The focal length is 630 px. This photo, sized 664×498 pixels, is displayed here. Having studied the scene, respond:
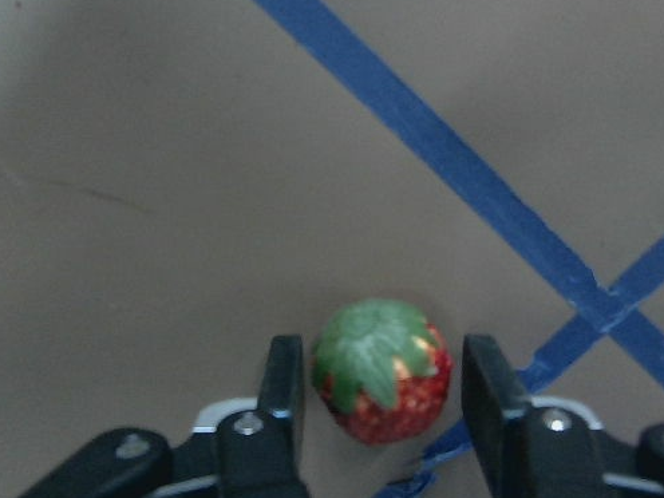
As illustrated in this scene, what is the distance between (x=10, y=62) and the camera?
5.56 inches

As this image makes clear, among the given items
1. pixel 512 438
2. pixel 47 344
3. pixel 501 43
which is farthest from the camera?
pixel 47 344

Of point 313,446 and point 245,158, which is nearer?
point 245,158

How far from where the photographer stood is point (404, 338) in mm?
146

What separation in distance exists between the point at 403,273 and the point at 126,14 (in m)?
0.09

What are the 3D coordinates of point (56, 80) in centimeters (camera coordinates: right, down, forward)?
(-6.3, -3.8, 14.2)

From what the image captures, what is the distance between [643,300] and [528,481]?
82 mm

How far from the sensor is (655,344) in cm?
16.2

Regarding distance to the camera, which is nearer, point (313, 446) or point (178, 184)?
point (178, 184)

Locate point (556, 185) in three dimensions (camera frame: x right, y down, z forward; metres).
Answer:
(0.054, -0.015, 0.150)

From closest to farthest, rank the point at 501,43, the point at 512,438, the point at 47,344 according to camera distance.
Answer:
the point at 512,438 → the point at 501,43 → the point at 47,344

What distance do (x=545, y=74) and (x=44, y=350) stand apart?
0.461 feet

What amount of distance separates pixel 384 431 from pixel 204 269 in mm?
58

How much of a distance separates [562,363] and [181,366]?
9.9 cm

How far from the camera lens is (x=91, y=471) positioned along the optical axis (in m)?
0.10

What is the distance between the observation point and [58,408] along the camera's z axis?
0.17 m

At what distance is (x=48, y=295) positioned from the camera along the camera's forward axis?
0.517ft

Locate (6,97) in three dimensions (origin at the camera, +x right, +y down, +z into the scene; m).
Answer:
(-0.075, -0.035, 0.143)

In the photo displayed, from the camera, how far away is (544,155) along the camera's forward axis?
5.81 inches

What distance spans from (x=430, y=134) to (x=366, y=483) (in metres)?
0.10

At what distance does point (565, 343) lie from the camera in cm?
16.2

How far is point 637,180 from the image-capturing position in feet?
0.49
